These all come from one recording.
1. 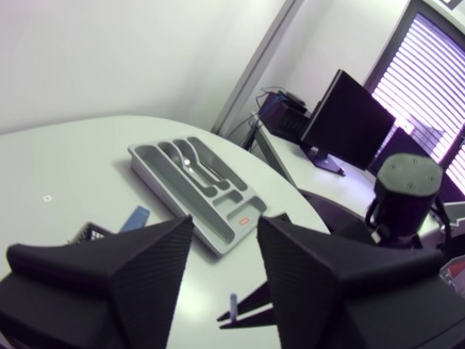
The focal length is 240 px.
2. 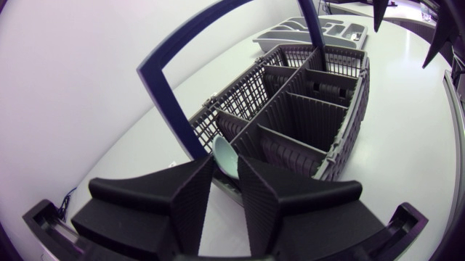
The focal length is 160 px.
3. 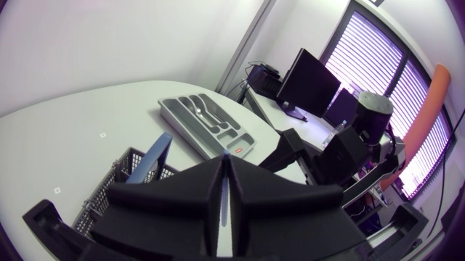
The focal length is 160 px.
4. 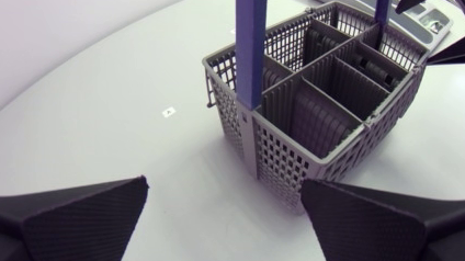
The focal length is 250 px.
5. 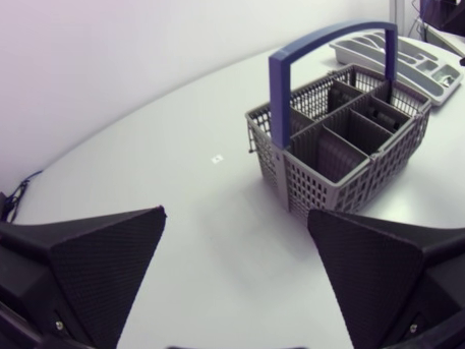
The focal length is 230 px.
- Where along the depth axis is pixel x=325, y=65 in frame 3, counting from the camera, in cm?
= 184.4
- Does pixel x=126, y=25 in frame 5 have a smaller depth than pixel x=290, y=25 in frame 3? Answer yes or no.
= yes
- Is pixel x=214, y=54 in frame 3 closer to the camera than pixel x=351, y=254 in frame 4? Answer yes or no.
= no
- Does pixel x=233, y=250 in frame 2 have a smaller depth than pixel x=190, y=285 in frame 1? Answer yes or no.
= yes
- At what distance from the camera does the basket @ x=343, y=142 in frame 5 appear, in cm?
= 22.1
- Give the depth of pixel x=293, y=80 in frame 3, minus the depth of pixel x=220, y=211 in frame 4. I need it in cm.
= 93.3
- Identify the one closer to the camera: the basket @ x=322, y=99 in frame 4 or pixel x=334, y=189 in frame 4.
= pixel x=334, y=189 in frame 4
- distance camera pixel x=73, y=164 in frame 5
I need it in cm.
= 52.9
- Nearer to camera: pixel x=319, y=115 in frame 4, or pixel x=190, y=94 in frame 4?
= pixel x=319, y=115 in frame 4
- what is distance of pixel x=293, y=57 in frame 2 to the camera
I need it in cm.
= 23.4
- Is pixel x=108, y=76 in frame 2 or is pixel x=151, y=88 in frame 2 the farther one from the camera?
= pixel x=108, y=76 in frame 2
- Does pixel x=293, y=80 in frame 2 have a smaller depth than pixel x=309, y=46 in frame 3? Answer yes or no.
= yes
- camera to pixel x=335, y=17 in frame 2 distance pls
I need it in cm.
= 58.0
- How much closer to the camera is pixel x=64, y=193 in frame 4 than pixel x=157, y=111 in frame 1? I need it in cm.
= 91.2
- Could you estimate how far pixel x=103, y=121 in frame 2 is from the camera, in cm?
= 51.9
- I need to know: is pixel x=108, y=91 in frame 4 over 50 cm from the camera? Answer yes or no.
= no
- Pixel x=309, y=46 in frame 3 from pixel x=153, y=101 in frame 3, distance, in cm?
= 200.3
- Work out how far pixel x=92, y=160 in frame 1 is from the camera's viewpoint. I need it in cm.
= 54.9
